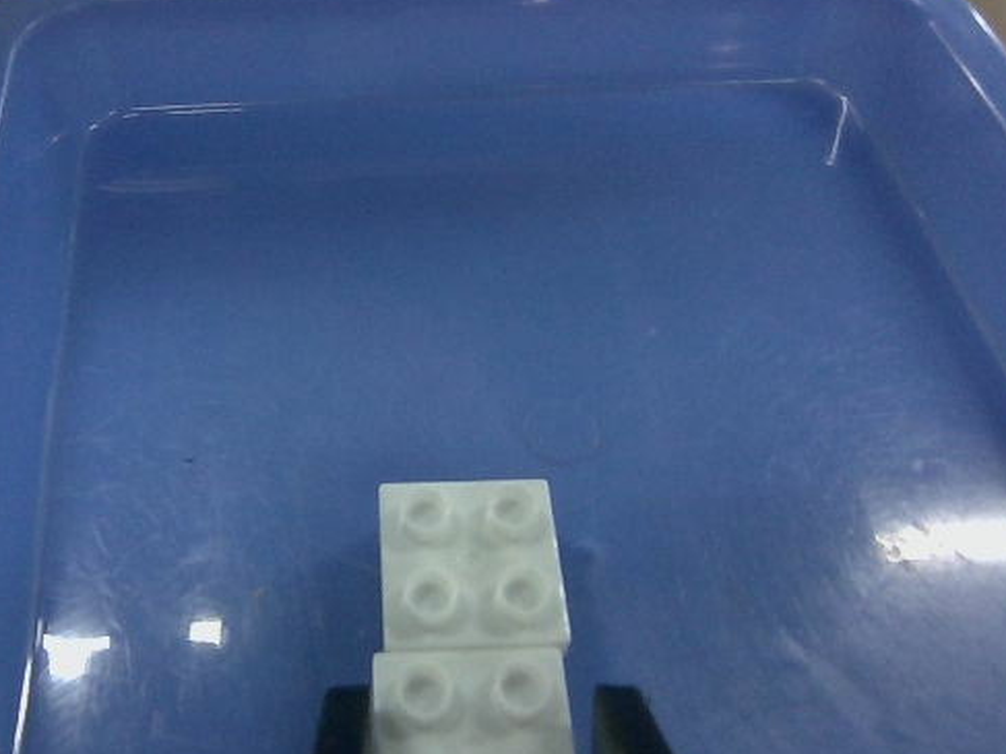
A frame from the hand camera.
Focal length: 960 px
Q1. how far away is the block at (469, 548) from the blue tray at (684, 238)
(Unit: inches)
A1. 4.6

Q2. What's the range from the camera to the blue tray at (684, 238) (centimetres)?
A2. 24.9

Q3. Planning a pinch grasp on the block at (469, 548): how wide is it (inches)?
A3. 1.2

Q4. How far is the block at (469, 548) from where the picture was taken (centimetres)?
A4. 17.5

